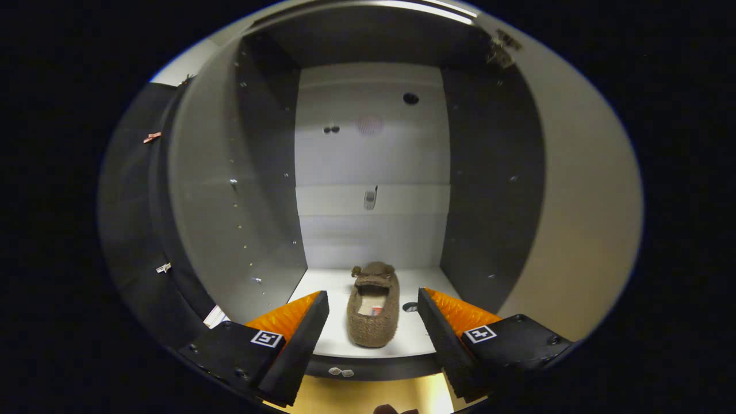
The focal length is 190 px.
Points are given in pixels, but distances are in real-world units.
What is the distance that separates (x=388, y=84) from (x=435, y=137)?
0.178 metres

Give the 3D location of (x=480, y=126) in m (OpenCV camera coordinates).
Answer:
(0.171, -0.162, 0.235)

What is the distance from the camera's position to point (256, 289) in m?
0.203

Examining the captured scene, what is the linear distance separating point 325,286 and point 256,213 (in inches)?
8.79

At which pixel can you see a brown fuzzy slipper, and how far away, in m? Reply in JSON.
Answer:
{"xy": [372, 306], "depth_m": 0.280}

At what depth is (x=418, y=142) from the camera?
0.362 metres

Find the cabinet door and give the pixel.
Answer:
(575, 230)

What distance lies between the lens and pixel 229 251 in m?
0.165

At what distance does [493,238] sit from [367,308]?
0.233 metres

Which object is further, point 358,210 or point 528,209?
point 358,210

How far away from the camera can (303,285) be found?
13.82 inches

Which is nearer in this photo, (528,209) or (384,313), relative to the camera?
(528,209)

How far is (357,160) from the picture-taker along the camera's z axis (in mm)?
369

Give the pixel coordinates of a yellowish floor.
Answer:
(368, 396)

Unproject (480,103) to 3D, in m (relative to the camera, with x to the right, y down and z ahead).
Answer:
(0.171, -0.204, 0.214)

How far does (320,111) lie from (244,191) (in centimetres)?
26.0

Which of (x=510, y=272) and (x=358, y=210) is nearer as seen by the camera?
(x=510, y=272)

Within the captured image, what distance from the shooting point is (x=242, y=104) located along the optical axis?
16.0 cm

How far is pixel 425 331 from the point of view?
0.729ft

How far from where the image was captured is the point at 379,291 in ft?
1.006

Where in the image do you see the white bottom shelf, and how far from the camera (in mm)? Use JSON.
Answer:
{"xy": [406, 333], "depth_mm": 222}
